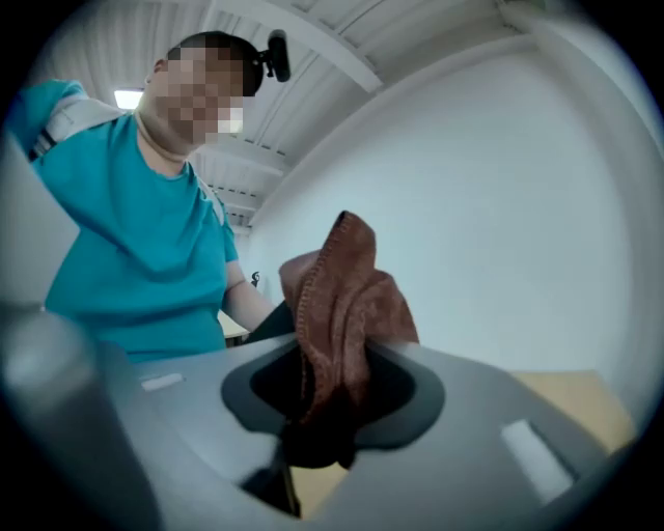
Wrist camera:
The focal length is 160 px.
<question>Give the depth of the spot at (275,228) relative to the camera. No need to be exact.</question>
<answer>225 cm</answer>
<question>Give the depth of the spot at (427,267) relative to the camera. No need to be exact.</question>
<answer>74 cm</answer>
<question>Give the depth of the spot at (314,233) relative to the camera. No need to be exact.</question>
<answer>152 cm</answer>
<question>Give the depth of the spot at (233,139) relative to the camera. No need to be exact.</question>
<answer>160 cm</answer>
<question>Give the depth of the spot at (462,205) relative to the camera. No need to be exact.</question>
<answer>62 cm</answer>
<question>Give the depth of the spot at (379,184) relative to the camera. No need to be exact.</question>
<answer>100 cm</answer>
